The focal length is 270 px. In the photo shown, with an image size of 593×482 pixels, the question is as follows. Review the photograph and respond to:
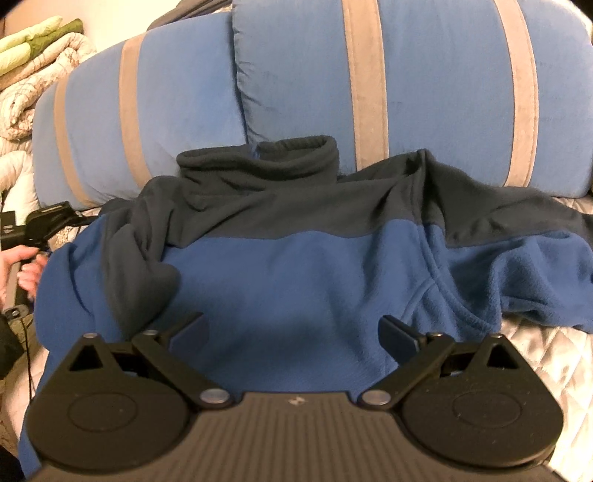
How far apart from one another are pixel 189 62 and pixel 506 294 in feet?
1.728

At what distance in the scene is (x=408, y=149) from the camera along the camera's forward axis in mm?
341

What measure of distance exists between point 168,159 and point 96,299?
262 mm

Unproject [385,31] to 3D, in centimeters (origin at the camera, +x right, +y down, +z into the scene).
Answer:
(11.5, -28.4, 26.3)

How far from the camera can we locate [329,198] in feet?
1.096

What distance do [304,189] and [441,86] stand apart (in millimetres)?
234

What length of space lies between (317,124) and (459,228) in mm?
230

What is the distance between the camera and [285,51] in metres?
0.310

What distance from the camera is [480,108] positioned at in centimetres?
27.6

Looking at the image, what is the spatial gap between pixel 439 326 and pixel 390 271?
77 mm

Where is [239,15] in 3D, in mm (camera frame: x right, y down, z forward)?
(-86, -353, 298)

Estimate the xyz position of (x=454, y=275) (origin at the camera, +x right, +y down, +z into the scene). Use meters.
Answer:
(0.164, 0.026, 0.254)

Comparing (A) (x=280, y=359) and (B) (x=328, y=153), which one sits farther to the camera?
(B) (x=328, y=153)

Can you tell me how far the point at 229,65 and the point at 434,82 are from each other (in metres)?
0.305

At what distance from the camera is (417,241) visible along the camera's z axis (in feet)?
0.930

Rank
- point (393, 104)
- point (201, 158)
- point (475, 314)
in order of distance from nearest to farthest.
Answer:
point (475, 314) < point (393, 104) < point (201, 158)

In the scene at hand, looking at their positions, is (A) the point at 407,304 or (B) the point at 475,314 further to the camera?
(A) the point at 407,304

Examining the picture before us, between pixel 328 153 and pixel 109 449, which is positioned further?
pixel 328 153

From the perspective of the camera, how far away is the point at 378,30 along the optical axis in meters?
0.265

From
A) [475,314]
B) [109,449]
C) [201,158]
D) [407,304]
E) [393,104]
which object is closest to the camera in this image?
[109,449]

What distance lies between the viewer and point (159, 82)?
0.353 meters

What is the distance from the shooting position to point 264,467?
0.122 feet

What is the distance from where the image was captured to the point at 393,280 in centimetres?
26.4
